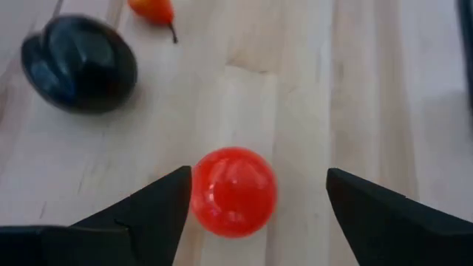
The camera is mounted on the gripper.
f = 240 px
(1) Sighting down the gripper, is the red ball within 0.04 m of that line? True or false?
Solution: true
